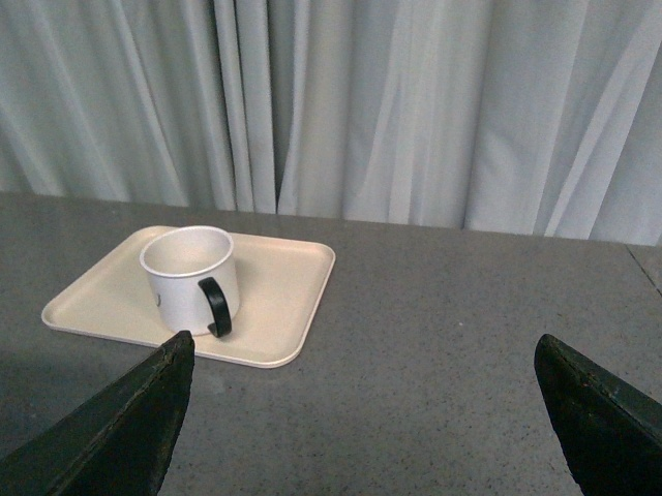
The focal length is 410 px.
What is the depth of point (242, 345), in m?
0.427
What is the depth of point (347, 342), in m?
0.430
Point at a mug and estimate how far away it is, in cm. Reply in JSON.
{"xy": [187, 262], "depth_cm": 45.7}
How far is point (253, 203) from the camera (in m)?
0.681
